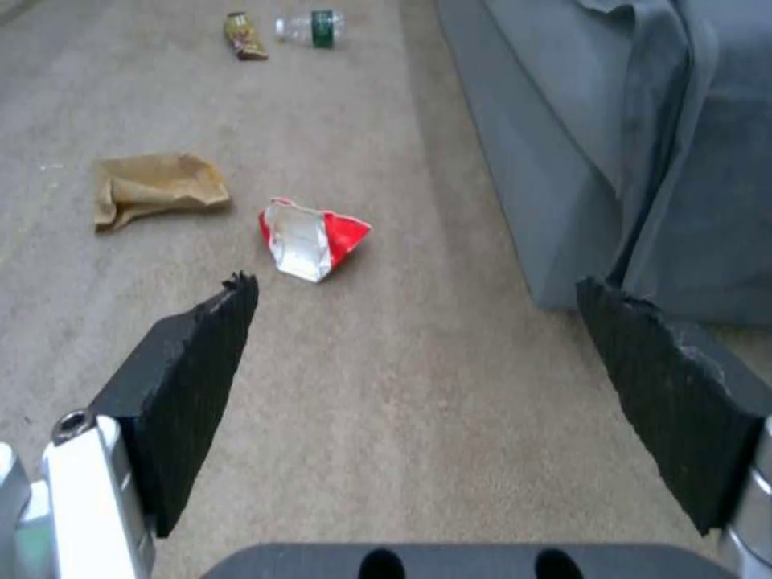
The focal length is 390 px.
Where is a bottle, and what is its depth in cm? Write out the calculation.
Pixel: (320, 29)
Opposite edges: (275, 28), (343, 28)
Span in the image = 343 − 275 = 68 px
Physical span ≈ 17.3 cm
Distance from the camera = focal length × physical span ÷ span in the image = 390 × 17.3 ÷ 68 = 99.2 cm
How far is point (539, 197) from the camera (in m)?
0.531
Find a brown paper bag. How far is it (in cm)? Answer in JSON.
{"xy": [151, 183], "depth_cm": 55.1}
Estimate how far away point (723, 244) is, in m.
0.395
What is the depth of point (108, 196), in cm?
52.7
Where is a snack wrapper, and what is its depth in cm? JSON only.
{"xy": [310, 242], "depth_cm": 52.0}
